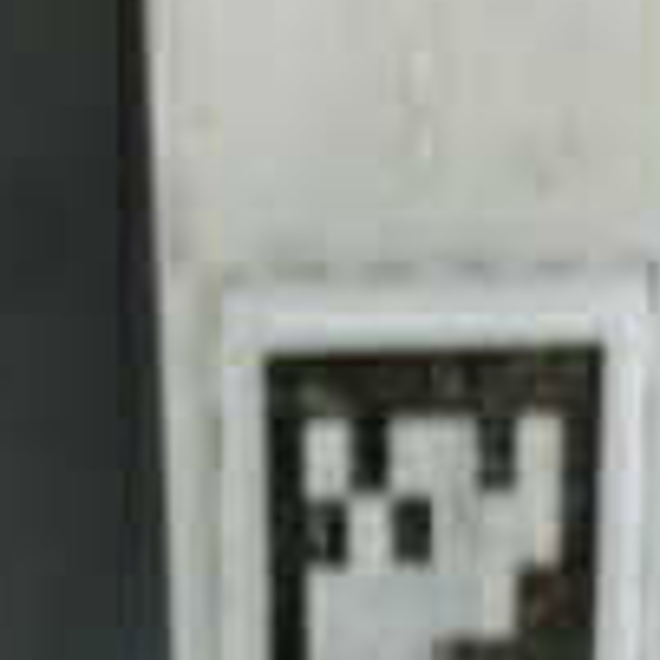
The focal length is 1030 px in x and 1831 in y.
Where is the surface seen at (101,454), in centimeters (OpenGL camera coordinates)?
(-3.0, -0.9, -13.3)

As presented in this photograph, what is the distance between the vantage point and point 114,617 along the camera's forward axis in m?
0.136

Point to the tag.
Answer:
[434,643]

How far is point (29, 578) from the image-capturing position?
0.444 ft

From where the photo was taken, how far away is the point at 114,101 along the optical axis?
0.128 metres

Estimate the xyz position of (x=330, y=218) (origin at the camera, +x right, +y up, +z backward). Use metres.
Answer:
(0.000, 0.004, -0.066)

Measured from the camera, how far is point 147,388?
132mm

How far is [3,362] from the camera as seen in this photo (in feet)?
0.432

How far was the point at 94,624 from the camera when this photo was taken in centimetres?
13.6

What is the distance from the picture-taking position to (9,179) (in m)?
0.129

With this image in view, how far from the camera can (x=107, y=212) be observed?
5.09 inches
